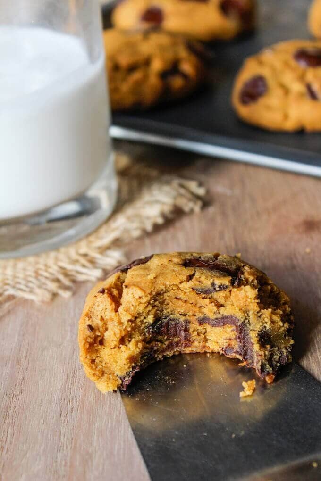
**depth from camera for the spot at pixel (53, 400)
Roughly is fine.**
30 cm

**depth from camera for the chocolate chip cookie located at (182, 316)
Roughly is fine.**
30 cm

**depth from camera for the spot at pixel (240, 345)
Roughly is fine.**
30 cm

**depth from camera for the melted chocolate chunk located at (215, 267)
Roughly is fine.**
30 cm

